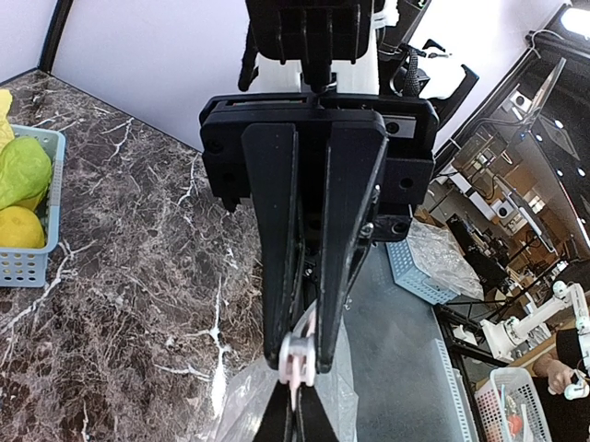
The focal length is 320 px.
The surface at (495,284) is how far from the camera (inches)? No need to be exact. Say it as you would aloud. one hundred thirty-two inches
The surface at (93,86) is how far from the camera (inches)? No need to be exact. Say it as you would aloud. twenty-five inches
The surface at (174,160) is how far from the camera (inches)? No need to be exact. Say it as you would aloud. twenty-four inches
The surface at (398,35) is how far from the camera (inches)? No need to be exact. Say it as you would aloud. six inches
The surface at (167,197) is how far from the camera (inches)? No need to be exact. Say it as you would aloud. twenty-one inches
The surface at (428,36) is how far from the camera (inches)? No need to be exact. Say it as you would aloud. twenty-three inches
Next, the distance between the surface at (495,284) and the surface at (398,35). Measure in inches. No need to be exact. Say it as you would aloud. one hundred sixty-five inches
